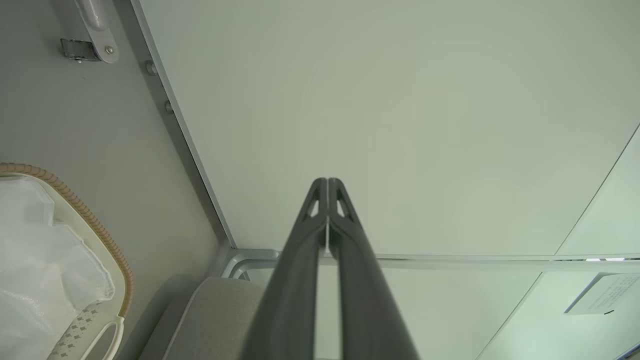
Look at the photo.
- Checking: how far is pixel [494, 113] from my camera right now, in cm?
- 53.4 centimetres.
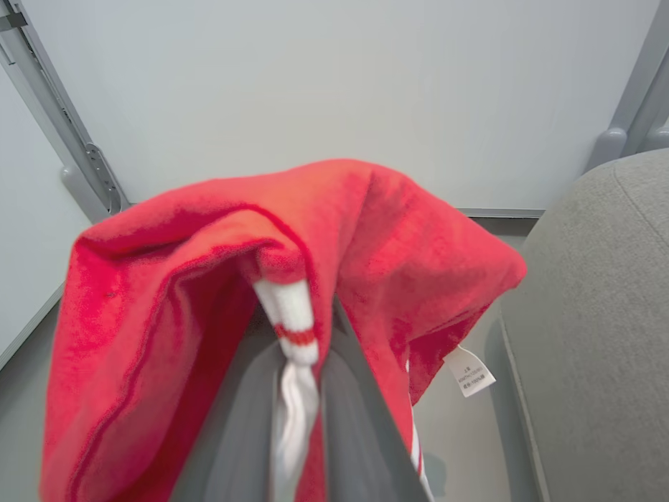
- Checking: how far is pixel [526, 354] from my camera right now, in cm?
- 39.3 centimetres.
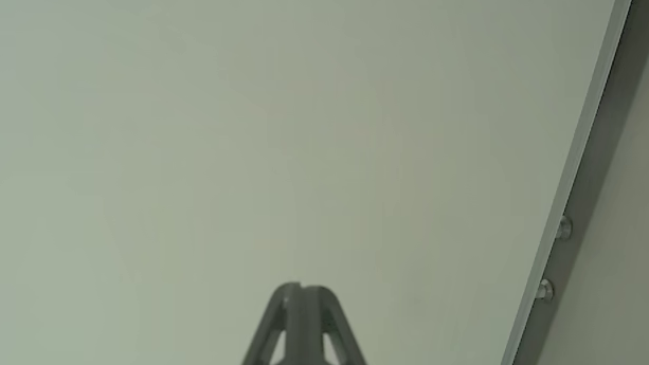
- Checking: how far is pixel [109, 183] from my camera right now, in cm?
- 62.0 centimetres.
